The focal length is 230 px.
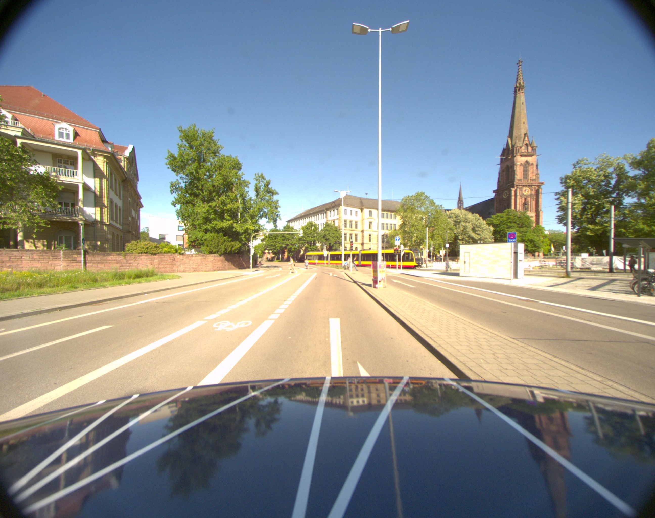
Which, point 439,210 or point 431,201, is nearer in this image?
point 439,210

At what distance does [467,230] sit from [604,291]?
5868 centimetres

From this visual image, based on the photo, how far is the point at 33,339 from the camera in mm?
5351

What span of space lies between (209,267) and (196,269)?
186 centimetres

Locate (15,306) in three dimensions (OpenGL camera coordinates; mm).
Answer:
(-11437, -1646, -8404)

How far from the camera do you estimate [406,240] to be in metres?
65.7

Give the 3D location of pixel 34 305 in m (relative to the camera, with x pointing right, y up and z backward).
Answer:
(-11.05, -1.66, -8.65)

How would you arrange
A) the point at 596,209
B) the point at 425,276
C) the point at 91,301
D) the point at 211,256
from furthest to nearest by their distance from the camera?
the point at 596,209, the point at 211,256, the point at 425,276, the point at 91,301

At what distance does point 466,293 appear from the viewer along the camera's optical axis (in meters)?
11.5

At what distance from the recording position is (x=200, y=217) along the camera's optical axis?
34.3 meters

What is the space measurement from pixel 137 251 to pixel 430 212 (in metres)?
64.0

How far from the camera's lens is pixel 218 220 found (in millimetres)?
36939

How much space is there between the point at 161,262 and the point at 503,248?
3200cm

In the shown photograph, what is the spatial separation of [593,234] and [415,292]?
2057 inches

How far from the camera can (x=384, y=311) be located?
6779 mm

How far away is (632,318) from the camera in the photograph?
6672 millimetres

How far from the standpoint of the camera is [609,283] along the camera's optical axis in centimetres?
1494

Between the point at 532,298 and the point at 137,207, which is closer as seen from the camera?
the point at 532,298

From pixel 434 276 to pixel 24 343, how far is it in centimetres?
2375

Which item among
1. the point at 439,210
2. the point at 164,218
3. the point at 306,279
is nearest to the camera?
the point at 306,279

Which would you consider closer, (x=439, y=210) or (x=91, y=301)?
(x=91, y=301)

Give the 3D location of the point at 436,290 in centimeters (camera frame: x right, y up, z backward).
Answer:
(556, -152, -1185)

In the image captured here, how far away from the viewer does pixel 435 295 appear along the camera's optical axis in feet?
34.3
